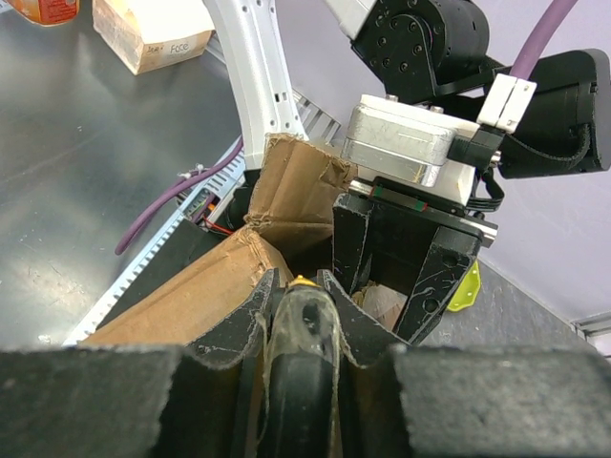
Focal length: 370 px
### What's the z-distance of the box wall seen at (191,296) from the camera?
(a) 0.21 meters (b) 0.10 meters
(a)

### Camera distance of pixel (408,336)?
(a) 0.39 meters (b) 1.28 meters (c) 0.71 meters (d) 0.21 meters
(d)

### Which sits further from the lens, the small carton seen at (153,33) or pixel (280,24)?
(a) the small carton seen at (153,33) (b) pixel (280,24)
(b)

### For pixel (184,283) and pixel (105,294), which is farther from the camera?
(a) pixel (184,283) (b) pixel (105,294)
(b)

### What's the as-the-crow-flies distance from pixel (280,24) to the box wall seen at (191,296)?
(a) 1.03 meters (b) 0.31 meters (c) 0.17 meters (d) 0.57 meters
(d)

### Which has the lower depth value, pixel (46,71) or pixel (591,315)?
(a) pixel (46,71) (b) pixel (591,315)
(a)

